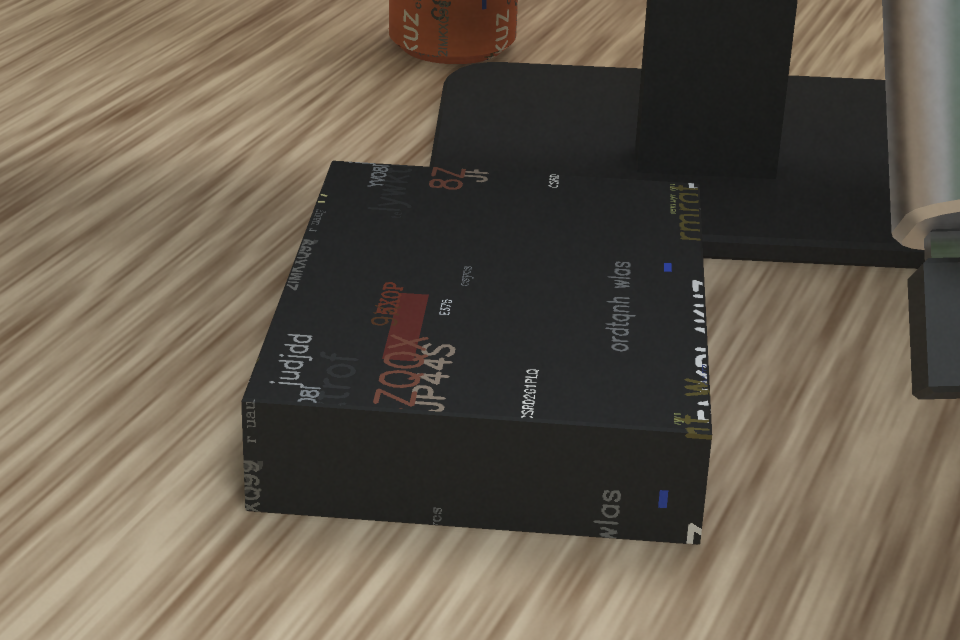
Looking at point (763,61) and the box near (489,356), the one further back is point (763,61).
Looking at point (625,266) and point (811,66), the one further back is point (811,66).
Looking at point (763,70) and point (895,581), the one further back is point (763,70).
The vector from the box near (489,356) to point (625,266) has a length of 7 centimeters.
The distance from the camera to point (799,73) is 85 centimeters.
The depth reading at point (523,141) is 75 centimeters.
